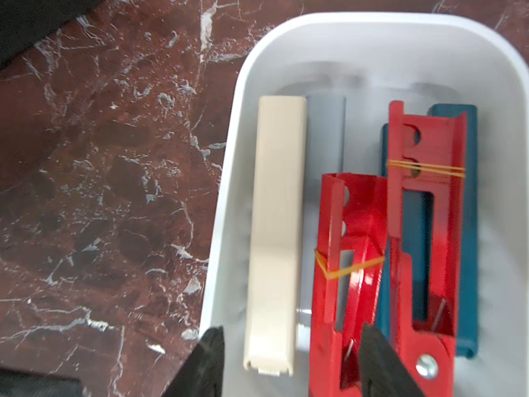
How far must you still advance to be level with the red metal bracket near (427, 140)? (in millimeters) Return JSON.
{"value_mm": 118}
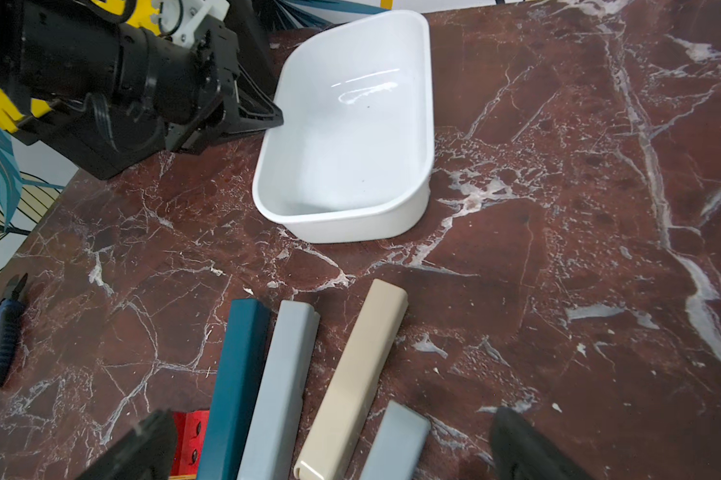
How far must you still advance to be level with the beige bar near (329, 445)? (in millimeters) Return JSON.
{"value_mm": 77}
